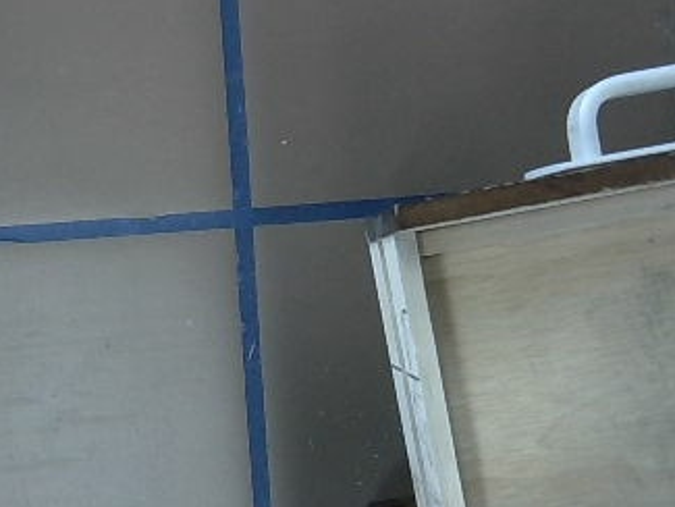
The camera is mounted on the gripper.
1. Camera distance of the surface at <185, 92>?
512 mm
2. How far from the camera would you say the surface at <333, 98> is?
522 mm
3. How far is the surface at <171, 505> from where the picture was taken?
528 mm
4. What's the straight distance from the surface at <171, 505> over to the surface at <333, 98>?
239 mm
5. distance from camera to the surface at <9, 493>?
516 mm
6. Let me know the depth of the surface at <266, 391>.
529 mm
